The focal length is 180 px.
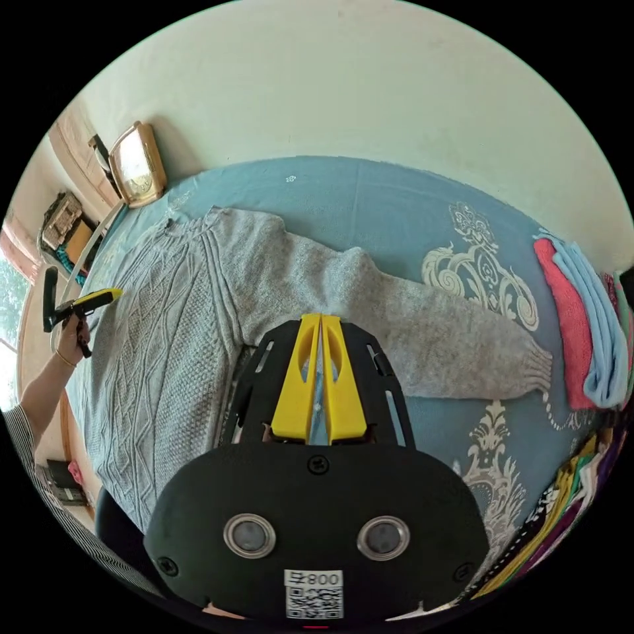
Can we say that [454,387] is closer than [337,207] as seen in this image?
Yes

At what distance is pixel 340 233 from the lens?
0.272m

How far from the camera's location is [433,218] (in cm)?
26.8

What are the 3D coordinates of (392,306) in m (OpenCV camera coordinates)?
(0.091, -0.018, 0.220)

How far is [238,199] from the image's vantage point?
0.341 meters

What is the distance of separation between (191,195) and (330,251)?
1.678 feet

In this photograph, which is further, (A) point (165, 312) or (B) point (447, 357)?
(A) point (165, 312)

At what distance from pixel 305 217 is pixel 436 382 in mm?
318

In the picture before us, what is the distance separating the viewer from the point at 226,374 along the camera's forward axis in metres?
0.203

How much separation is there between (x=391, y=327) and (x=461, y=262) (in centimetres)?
17.5

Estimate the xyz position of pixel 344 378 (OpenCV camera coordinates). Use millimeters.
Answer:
(11, 25, 77)

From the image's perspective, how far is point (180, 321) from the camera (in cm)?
23.8

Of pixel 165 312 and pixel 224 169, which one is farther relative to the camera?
pixel 224 169

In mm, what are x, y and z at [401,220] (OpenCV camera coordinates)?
(140, -171, 270)

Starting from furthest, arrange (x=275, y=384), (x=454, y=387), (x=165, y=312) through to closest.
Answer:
(x=165, y=312) → (x=454, y=387) → (x=275, y=384)

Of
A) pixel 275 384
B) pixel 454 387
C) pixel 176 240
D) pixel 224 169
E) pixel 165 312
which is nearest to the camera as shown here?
pixel 275 384

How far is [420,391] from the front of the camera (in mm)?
183

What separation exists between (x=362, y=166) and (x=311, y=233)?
25.6cm

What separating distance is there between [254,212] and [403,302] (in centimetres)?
30.4

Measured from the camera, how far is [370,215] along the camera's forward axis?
10.99 inches

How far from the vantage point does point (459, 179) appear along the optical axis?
1.031 ft

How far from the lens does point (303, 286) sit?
0.248m

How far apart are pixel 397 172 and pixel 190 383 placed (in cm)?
56.5
